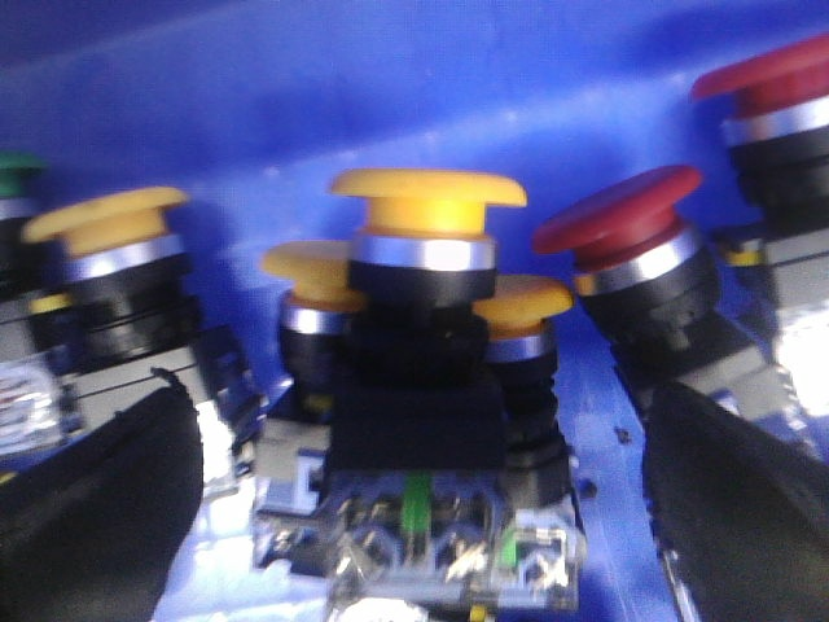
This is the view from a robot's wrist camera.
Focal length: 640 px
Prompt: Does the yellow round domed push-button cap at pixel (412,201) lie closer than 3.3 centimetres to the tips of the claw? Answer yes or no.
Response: No

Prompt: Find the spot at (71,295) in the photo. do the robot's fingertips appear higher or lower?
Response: Lower

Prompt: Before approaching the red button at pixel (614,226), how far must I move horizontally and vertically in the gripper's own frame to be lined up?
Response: Right: 4.1 centimetres and up: 3.8 centimetres

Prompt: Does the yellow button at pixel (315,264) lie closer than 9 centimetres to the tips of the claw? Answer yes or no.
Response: Yes

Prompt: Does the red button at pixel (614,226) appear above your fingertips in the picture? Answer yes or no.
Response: Yes

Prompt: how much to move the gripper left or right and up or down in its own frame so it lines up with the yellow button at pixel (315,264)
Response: Left: 2.1 centimetres and up: 2.8 centimetres

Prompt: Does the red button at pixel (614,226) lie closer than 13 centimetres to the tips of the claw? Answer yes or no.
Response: Yes

